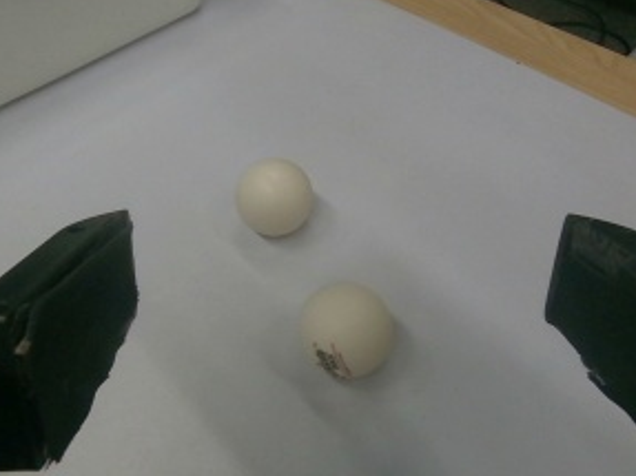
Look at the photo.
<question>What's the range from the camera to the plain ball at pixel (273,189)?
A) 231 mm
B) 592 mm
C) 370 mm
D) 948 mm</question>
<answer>A)</answer>
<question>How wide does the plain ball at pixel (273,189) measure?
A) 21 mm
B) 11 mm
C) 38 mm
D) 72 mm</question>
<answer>C)</answer>
